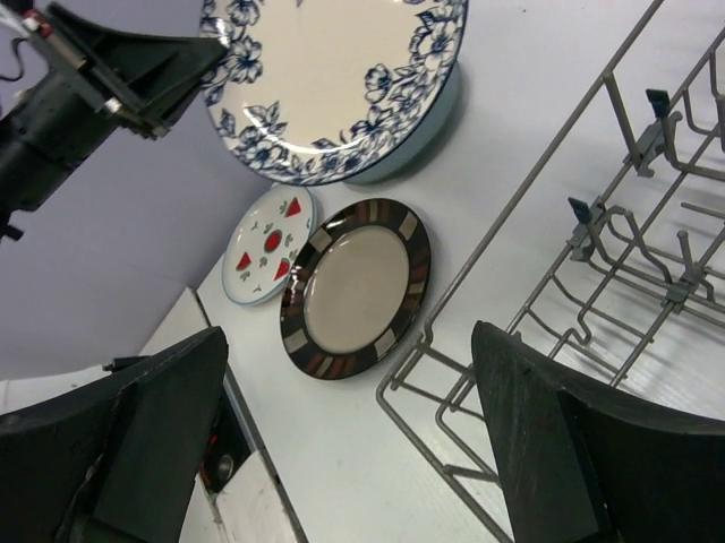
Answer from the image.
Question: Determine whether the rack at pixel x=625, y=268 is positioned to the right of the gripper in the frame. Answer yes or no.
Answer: yes

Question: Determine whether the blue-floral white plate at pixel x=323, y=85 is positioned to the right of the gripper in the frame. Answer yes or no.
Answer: no

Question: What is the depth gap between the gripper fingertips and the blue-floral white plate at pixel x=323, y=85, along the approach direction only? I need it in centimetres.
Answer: Still 21.7 centimetres.

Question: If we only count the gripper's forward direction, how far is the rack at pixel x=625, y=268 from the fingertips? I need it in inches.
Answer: 4.8 inches in the pointing direction.

